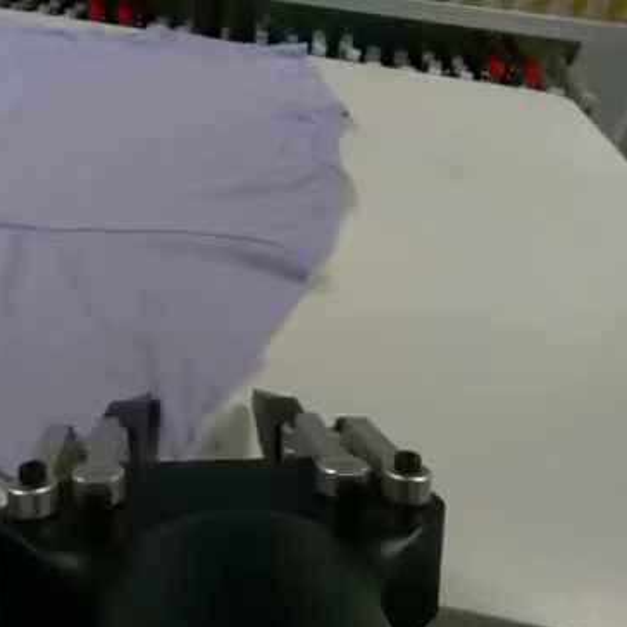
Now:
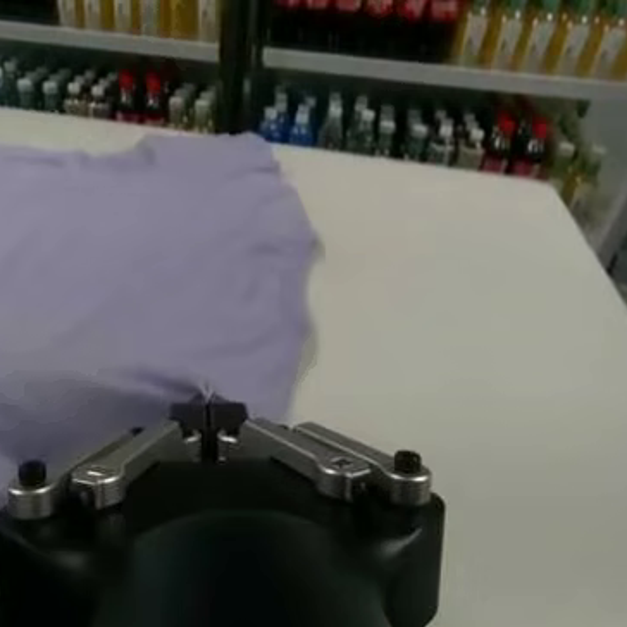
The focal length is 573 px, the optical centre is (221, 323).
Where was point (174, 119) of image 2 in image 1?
hidden
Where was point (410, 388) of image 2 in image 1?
[449, 285]
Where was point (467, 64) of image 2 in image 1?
[457, 2]
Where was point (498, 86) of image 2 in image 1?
[487, 24]
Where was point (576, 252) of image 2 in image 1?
[608, 159]
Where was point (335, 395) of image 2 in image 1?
[361, 291]
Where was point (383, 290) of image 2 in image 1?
[404, 187]
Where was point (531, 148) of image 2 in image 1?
hidden
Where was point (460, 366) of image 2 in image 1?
[502, 264]
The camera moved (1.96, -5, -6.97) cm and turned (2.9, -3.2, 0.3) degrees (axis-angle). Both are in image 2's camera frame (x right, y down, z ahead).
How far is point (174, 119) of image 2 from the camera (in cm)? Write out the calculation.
In image 1: hidden, so can't triangulate
Depth ≈ 153.6 cm
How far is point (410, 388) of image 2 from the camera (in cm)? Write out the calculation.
In image 1: (449, 285)
Lens distortion: small
Corrected for the turn = (449, 285) rotated by (-2.9, 3.2, -0.3) degrees = (486, 312)
Parallax in x = 486 − 410 = 76 px
Pixels from centre = 486 − 221 = 265 px
Depth = (focal length × move right − pixels from centre × move ahead) / parallax = (573 × 1.96 − 265 × (-6.97)) / 76 = (1123.08 − (-1847.05)) / 76 = 2970.13 / 76 = 39.1 cm
